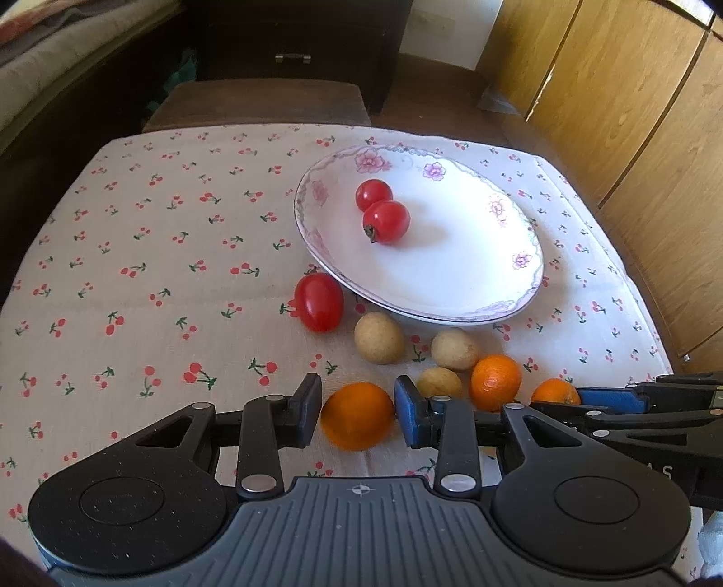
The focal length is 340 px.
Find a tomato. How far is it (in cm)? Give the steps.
Pixel: (317, 294)
Edges: (318, 273), (318, 332)
Span in the image = 332 − 273 = 59 px
Actual span ≈ 3.3 cm
Depth = focal length × actual span / span in the image = 340 × 3.3 / 59 = 19.0 cm
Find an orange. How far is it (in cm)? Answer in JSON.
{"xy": [357, 416], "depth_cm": 13.4}
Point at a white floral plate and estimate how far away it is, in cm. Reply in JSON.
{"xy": [468, 259], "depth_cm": 24.9}
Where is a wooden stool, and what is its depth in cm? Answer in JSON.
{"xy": [214, 102], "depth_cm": 34.3}
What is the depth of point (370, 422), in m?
0.135
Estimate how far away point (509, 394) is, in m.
0.173
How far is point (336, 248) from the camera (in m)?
0.222
